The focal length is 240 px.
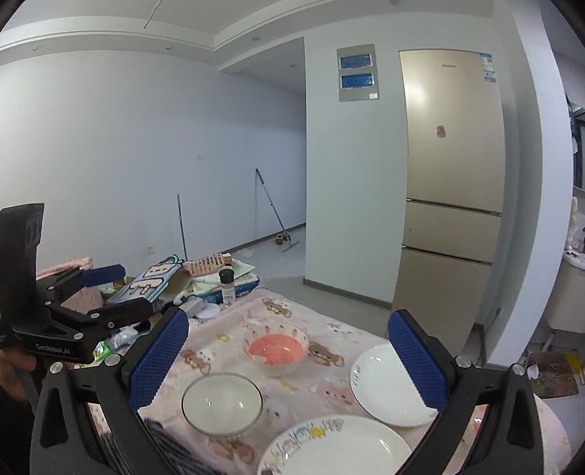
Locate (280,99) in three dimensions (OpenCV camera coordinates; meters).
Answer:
(-0.177, -2.118, 3.199)

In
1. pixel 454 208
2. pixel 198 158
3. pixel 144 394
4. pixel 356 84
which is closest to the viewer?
pixel 144 394

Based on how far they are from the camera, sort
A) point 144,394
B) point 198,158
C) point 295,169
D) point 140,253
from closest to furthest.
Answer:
1. point 144,394
2. point 140,253
3. point 198,158
4. point 295,169

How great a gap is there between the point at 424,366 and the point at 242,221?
10.462 feet

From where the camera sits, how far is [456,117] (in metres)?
0.82

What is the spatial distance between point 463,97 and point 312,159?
1343mm

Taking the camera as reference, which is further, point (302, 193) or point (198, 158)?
point (302, 193)

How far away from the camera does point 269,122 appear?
3.15 metres

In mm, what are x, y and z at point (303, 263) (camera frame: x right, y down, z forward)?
(132, 306, 2778)

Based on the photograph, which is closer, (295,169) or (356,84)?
(356,84)

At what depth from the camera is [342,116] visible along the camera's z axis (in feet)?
5.46

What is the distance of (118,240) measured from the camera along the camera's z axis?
6.006 ft

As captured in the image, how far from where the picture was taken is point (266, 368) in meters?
0.35

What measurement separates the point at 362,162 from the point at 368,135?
215mm

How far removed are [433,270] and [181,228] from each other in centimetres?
240.1

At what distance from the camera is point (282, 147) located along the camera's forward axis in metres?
3.45

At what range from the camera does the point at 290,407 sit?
31.7 centimetres

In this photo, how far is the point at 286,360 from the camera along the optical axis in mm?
419

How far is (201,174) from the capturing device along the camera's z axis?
2.51 meters

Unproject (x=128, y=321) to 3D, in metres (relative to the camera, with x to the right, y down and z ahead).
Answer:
(-0.117, 0.060, 0.131)

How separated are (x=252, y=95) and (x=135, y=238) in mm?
2354

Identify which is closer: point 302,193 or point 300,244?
point 300,244

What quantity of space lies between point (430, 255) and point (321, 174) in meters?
1.15
